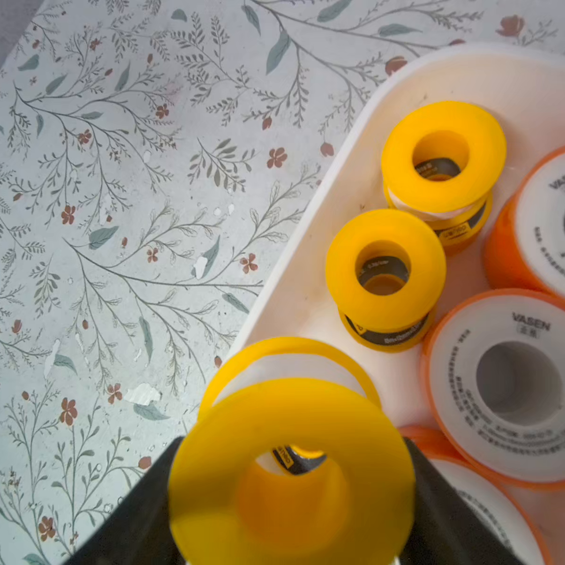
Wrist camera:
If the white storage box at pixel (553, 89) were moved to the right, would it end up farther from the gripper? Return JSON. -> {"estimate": true}
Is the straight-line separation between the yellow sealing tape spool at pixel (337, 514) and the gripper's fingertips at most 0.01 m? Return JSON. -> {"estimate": false}
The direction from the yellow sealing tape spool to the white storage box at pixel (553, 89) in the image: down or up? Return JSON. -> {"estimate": "up"}
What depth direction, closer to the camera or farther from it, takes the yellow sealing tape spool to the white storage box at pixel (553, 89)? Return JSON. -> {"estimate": "farther"}
